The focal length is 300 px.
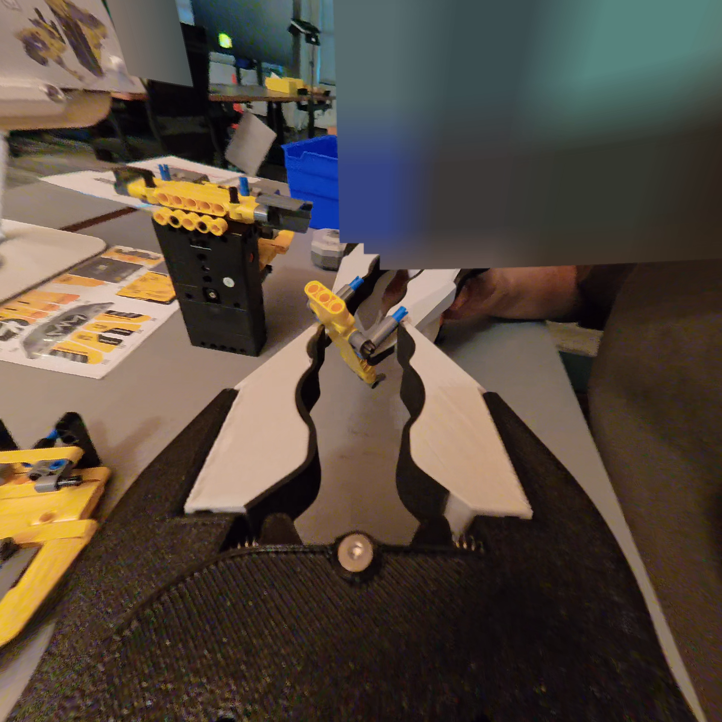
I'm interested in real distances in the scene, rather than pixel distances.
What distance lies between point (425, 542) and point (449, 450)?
24mm

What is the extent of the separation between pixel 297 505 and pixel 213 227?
0.17 m

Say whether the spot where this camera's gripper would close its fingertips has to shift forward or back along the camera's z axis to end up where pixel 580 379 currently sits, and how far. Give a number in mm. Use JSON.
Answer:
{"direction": "forward", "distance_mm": 244}

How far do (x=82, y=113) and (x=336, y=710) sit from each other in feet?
1.40

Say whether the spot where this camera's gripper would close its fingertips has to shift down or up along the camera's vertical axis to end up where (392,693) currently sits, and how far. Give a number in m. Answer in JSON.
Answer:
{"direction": "down", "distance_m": 0.056}

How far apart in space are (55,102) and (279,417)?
13.49 inches

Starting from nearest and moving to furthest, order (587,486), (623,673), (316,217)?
(623,673)
(587,486)
(316,217)

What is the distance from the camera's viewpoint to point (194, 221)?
6.79 inches

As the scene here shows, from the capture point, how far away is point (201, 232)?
186 mm

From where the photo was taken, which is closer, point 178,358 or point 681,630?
point 681,630

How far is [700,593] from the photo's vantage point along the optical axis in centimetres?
16.3

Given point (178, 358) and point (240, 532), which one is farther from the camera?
point (178, 358)

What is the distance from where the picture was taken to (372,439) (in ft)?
0.70

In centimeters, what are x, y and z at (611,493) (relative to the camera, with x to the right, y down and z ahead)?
(17.2, 9.1, 20.8)

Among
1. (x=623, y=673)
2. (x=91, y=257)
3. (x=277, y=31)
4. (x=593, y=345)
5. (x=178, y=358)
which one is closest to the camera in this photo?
(x=623, y=673)

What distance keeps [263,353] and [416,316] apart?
15.2 centimetres

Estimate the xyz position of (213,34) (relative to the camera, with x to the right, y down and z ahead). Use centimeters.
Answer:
(-196.6, -435.5, 403.5)

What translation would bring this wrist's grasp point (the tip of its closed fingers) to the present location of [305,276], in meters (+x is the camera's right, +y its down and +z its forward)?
(-0.067, -0.088, 0.216)

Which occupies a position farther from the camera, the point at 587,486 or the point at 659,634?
the point at 587,486

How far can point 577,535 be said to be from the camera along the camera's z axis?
58mm

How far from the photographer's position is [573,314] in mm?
361

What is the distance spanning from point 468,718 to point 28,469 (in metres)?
0.21

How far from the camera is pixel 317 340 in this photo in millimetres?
123

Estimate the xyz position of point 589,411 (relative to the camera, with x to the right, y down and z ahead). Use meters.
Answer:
(0.195, 0.043, 0.258)

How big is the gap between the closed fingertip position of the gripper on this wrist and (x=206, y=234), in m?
0.12

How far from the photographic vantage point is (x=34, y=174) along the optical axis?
237.4cm

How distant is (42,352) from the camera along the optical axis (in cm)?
22.6
